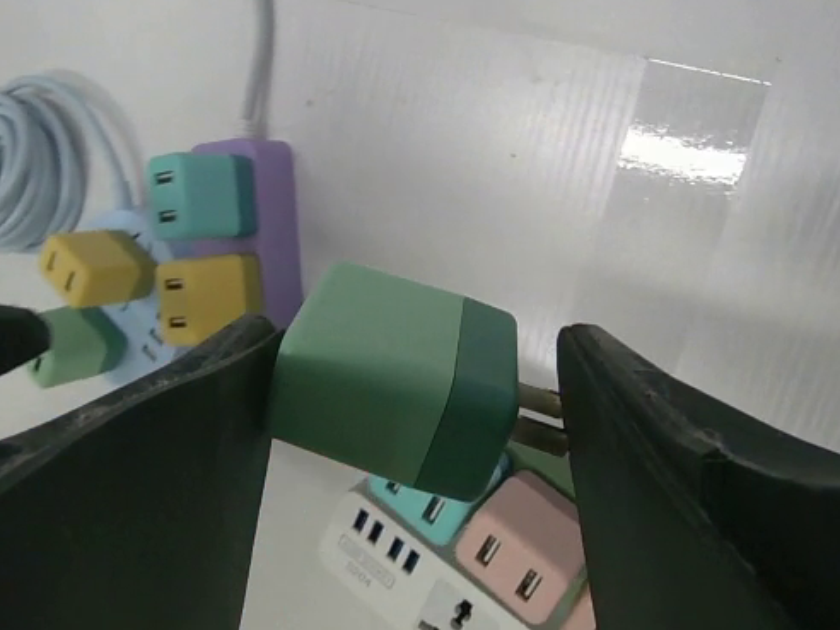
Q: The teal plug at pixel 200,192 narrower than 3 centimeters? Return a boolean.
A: false
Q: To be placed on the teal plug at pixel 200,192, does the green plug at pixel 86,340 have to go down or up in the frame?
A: up
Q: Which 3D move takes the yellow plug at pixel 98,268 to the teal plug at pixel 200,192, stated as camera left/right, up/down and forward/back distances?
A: 6.7 centimeters to the right, 3.7 centimeters up, 3.9 centimeters back
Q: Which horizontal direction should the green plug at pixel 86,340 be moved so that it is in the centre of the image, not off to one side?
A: right
